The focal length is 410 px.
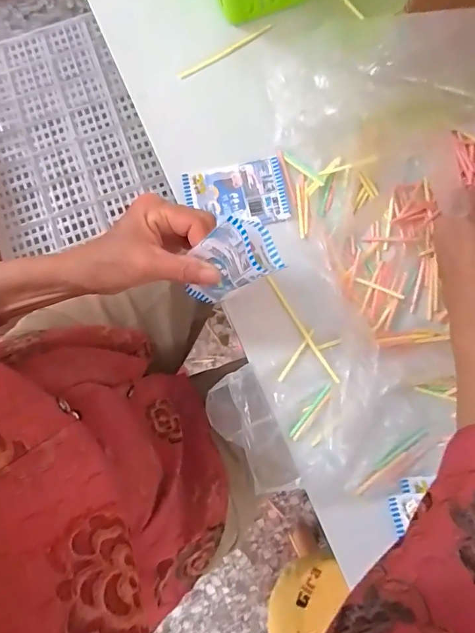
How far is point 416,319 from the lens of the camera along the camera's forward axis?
1.381 ft

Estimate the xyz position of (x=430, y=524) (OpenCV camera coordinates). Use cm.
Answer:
(10.7, 11.1, 25.8)

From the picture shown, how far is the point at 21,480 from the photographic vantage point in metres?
0.264

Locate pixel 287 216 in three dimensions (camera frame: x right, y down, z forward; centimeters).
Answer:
(5.3, -11.0, 42.9)

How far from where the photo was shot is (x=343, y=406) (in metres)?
0.404

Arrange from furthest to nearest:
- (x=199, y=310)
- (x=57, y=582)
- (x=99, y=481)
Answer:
(x=199, y=310), (x=99, y=481), (x=57, y=582)

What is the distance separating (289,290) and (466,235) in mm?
162

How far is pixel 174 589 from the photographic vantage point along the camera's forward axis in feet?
1.623

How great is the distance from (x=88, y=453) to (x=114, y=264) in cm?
13.3

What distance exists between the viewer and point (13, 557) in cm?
23.4

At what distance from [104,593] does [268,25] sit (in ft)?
1.739

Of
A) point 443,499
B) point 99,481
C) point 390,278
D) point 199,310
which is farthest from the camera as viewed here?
point 199,310

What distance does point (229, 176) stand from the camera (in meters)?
0.429

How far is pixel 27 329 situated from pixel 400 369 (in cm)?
43.8

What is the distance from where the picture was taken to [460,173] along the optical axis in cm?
42.9

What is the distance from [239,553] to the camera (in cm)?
106.4

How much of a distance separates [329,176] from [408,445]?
0.272 meters

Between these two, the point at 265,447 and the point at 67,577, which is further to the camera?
the point at 265,447

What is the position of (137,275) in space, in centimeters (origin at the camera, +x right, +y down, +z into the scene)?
(-7.6, -3.4, 30.7)

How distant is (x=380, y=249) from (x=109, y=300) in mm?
346

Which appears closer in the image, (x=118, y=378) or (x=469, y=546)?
(x=469, y=546)

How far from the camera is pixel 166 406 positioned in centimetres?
47.7

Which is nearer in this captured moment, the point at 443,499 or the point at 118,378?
the point at 443,499
